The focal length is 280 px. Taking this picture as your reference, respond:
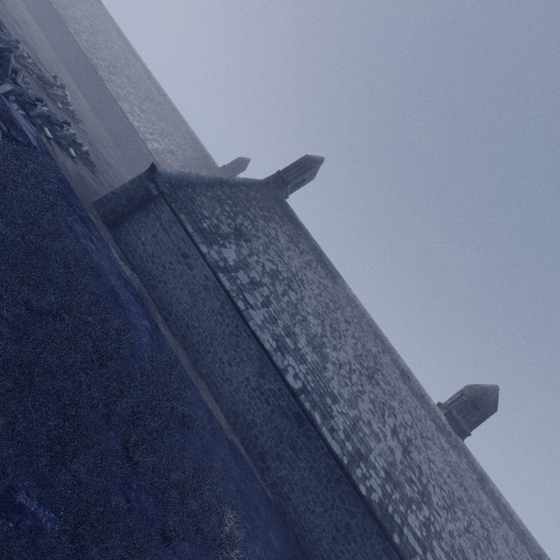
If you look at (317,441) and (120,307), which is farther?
(317,441)

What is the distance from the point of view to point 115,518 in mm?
3875

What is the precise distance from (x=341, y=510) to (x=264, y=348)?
668 centimetres

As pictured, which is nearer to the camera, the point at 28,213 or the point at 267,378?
the point at 28,213

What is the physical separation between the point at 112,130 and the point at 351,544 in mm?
40352

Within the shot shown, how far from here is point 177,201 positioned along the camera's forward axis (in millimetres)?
12984

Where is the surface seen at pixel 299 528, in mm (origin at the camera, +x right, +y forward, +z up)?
(740, 10523, -9323)

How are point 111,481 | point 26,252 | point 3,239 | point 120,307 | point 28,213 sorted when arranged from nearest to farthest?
point 111,481, point 3,239, point 26,252, point 28,213, point 120,307

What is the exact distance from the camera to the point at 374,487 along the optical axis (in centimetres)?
1105

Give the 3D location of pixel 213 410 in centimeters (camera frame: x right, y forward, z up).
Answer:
(-252, 1054, -492)

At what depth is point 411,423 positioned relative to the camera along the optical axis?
49.2 ft

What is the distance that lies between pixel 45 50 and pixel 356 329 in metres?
39.9

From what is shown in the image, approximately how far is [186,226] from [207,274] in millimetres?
2382

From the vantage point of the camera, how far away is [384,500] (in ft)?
36.2

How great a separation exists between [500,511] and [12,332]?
935 inches

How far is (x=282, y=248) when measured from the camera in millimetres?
16203

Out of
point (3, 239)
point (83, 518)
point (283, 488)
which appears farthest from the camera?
point (283, 488)

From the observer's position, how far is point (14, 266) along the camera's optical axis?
5.20 meters

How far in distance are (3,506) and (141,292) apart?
8.64m

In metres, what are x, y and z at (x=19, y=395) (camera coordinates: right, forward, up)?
(-3.65, 3.92, -1.62)

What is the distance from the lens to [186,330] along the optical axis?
11.8 m

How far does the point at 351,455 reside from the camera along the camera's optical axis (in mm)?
11227

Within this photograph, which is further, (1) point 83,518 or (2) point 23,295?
(2) point 23,295
